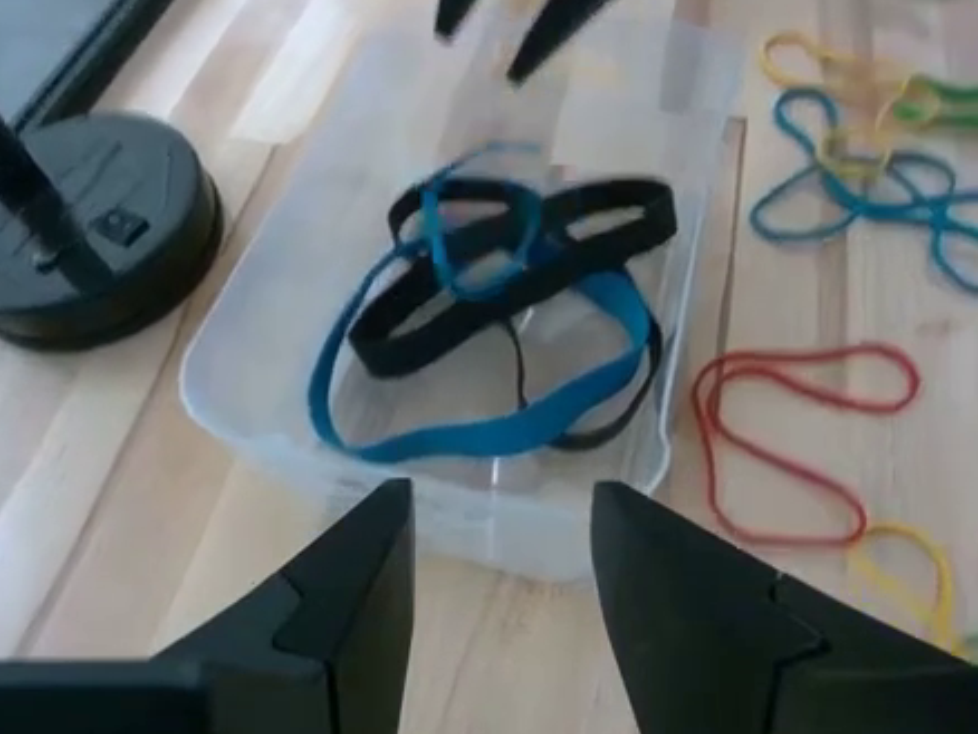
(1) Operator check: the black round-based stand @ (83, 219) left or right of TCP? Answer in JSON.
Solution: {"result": "left"}
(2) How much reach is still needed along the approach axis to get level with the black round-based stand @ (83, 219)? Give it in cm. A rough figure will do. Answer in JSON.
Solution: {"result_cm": 23}
